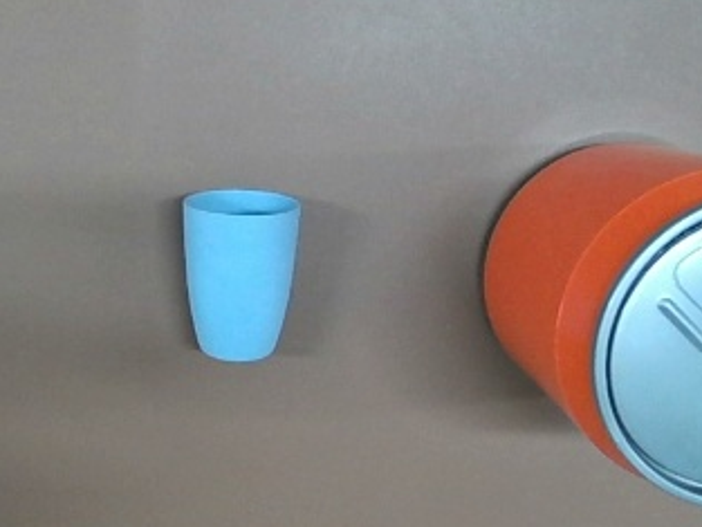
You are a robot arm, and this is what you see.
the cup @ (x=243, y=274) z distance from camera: 0.558 m
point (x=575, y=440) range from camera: 0.670 m
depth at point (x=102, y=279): 0.616 m
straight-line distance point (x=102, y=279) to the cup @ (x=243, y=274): 0.125 m
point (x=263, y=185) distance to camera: 0.611 m
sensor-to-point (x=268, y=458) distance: 0.655 m
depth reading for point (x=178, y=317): 0.626 m
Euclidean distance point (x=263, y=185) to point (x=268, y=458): 0.208 m
